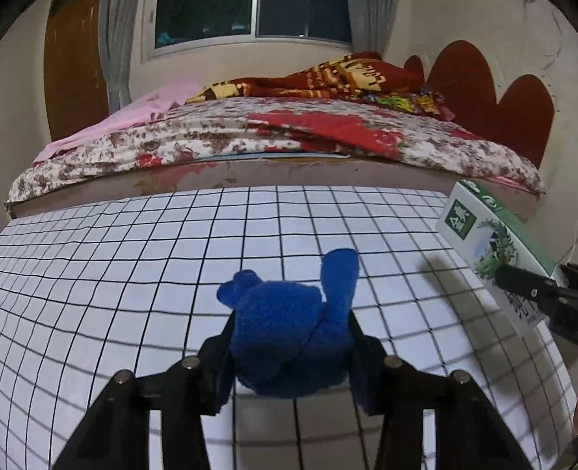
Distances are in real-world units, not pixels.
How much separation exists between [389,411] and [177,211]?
0.36 meters

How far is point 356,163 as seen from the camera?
45.6cm

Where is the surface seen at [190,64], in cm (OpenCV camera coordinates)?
(-73.2, -129.7, 136.9)

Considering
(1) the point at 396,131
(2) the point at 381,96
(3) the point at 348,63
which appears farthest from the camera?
(3) the point at 348,63

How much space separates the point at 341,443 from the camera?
0.387 feet

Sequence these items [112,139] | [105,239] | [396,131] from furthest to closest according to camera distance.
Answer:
[396,131] > [112,139] > [105,239]

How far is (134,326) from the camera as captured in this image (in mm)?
185

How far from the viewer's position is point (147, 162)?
40.1cm

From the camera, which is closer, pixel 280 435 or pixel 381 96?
pixel 280 435

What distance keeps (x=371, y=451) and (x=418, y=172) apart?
0.52 meters

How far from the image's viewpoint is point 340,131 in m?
0.45

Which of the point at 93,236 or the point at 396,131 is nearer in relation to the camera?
the point at 93,236

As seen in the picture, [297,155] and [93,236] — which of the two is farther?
[297,155]

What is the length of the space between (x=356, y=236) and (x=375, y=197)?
12.7 cm

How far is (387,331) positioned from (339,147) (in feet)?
1.20

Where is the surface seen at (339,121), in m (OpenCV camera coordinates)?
(0.110, -0.254, 0.488)

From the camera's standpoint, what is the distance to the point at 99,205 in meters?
0.36

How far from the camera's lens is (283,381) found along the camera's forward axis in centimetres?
8.4

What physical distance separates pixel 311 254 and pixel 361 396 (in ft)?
0.69

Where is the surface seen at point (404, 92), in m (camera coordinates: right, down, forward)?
(0.605, -0.773, 1.018)

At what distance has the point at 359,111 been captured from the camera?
2.409ft

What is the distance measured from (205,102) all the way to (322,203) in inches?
35.61

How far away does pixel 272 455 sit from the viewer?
0.366 ft
